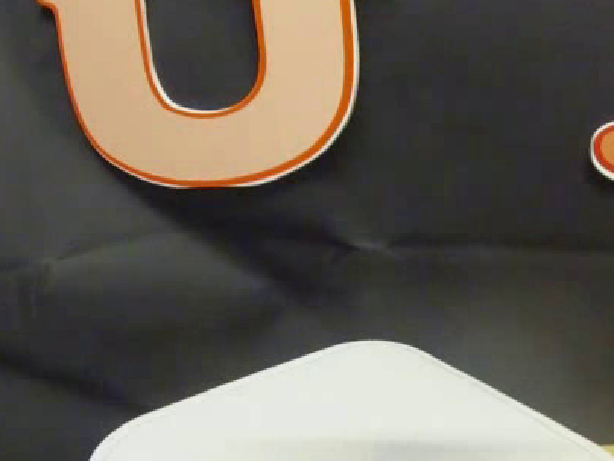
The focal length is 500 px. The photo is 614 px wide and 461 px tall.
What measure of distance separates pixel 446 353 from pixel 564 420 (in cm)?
19.5

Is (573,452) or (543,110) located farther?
(543,110)

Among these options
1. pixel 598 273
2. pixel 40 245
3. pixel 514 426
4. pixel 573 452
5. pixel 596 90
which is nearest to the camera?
pixel 573 452

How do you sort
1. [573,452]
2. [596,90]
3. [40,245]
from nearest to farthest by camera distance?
[573,452] → [596,90] → [40,245]

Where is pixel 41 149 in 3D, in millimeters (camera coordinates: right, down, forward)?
(-277, -113, 456)

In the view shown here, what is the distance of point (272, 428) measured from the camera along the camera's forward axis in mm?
264

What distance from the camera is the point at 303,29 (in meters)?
0.357

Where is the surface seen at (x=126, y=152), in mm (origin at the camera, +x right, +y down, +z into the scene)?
(-171, -91, 442)

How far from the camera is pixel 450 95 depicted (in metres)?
0.365

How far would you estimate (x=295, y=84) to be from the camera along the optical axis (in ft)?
1.249

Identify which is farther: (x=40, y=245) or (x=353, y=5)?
(x=40, y=245)

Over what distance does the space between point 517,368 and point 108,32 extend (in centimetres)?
56.1

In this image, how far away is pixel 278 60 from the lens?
0.374m

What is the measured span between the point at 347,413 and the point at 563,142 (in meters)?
0.292

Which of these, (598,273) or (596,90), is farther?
(598,273)

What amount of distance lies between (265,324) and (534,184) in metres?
0.303

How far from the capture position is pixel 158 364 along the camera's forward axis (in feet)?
1.755

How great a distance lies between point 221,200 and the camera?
445 millimetres

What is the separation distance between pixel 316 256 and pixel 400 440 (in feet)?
0.772

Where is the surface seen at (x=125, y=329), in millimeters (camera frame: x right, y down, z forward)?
(-208, 114, 516)

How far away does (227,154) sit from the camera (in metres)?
0.419

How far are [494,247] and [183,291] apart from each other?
309 millimetres

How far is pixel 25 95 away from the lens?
437mm
